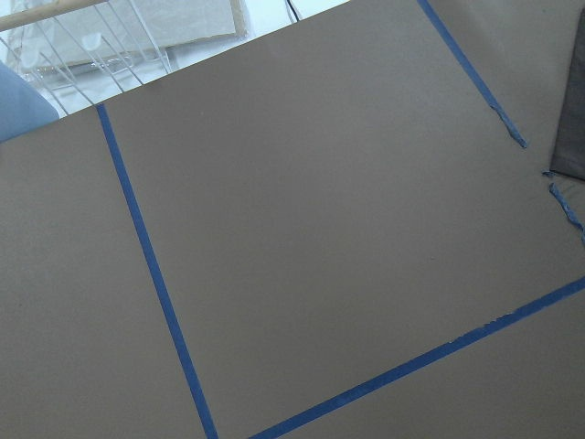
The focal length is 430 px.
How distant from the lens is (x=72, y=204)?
460 millimetres

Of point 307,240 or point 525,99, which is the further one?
point 525,99

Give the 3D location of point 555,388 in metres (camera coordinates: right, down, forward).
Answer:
(0.234, 0.149, 0.378)

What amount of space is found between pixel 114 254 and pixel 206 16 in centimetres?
38.2

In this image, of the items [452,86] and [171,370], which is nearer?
[171,370]

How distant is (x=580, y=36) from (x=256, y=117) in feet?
1.258

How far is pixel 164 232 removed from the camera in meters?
0.444

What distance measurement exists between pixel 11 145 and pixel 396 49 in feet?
1.497

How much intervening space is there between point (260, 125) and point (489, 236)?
26.6cm

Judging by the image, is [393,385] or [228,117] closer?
[393,385]

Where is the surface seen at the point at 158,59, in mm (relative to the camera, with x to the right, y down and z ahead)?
(-185, -223, 585)

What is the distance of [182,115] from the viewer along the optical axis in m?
0.484

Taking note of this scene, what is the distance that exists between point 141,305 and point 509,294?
35.8 cm

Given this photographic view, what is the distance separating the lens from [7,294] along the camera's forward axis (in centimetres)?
43.4

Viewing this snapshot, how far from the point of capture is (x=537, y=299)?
1.318 ft

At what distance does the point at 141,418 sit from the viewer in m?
0.391

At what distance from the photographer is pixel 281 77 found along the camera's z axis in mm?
490

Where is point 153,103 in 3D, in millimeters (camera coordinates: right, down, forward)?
(-161, -136, 490)

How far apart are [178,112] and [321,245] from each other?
224 mm

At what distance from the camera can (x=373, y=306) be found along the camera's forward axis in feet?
1.342

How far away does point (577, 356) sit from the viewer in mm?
385
